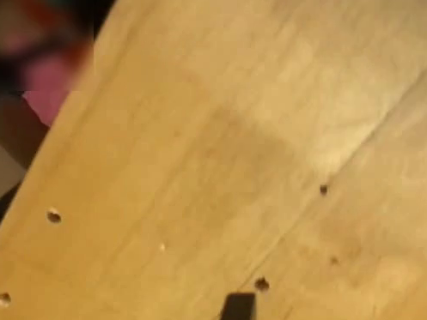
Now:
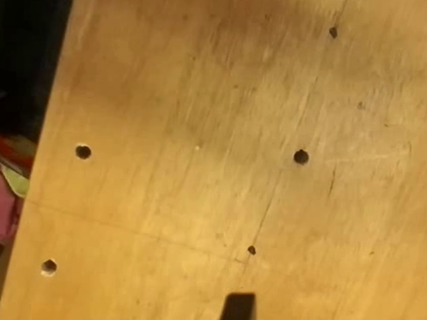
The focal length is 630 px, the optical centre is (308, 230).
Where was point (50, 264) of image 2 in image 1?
[6, 296]
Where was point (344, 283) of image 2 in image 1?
out of view
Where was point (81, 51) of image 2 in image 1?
[69, 133]
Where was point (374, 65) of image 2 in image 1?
[357, 231]
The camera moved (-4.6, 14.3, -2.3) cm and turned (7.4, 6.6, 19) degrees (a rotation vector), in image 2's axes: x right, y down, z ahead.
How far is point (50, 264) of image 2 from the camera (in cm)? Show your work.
In image 1: (6, 296)
Lens distortion: small
Without the rotation = (6, 296) rotated by (-7.4, -6.6, -19) degrees = (-43, 504)
Disparity in y = 504 - 264 = 240 px
Pixels from centre = 504 - 230 = 274 px
Depth = (focal length * move down - pixels from centre * move ahead) / disparity = (630 * 14.3 - 274 * (-2.3)) / 240 = (9009 - (-630.2)) / 240 = 9639.2 / 240 = 40.2 cm
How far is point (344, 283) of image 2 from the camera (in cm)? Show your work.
In image 1: out of view, so can't triangulate
Estimated depth ≈ 43.5 cm
